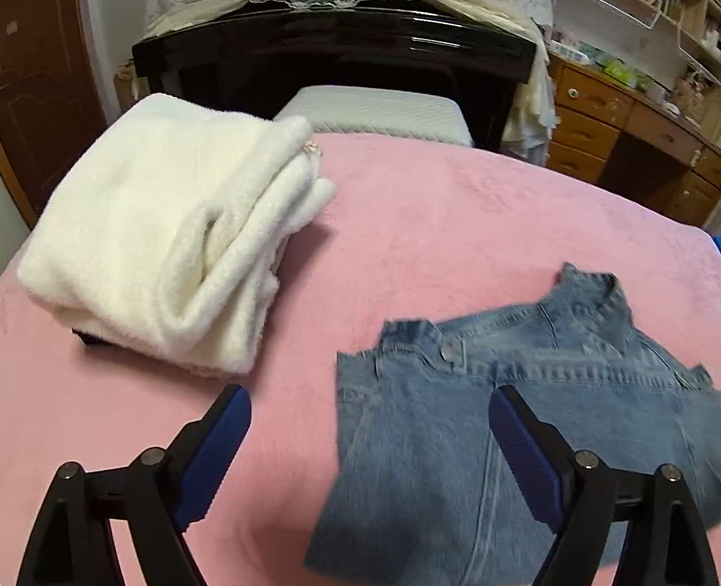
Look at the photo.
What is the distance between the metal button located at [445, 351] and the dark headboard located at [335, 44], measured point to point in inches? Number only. 42.3
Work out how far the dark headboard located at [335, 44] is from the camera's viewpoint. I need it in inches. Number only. 35.3
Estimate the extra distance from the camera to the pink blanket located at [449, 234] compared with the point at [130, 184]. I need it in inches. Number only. 6.7
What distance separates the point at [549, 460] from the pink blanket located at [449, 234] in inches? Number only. 15.2
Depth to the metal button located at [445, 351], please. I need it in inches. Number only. 12.8
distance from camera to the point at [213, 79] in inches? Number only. 46.6
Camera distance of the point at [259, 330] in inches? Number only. 11.3
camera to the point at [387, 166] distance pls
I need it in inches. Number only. 20.3
